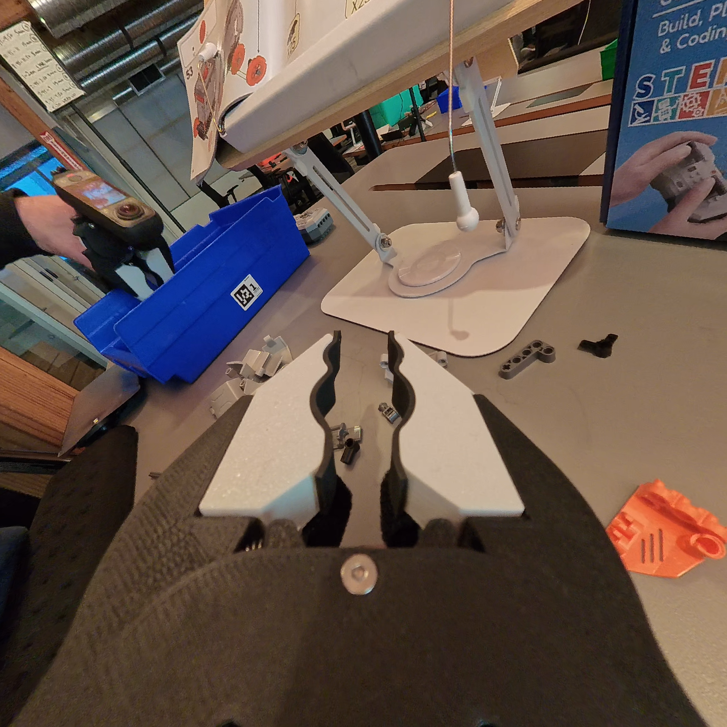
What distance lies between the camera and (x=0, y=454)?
0.404 m

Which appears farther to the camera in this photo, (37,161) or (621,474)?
(37,161)

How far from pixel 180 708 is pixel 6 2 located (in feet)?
16.764

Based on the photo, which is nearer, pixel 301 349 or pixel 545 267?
pixel 545 267

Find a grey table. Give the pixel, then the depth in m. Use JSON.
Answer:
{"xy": [590, 413], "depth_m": 0.157}

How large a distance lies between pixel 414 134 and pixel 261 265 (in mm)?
2360

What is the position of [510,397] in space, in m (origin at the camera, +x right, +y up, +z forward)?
(0.088, -0.020, 0.183)

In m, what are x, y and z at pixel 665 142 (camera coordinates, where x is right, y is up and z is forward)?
(0.174, 0.128, 0.176)

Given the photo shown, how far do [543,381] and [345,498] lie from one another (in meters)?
0.137

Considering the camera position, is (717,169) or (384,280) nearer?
(717,169)

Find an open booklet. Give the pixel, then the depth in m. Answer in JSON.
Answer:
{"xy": [236, 59], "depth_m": 0.201}

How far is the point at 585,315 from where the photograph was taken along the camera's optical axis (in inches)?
7.72

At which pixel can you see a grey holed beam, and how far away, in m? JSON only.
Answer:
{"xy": [527, 358], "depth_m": 0.186}

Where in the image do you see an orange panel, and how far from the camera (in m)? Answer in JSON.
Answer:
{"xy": [665, 535], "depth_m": 0.116}

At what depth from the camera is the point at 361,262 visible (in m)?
0.380

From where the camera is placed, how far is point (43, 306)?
11.136 ft

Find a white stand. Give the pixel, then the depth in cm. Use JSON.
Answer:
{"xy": [472, 306], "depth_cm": 24.3}

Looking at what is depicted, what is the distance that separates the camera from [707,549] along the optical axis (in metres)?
0.107

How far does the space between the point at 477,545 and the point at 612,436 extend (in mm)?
129

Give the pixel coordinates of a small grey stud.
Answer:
(387, 413)

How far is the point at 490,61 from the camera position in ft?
5.144

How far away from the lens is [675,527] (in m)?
0.116

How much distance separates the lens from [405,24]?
0.132 metres
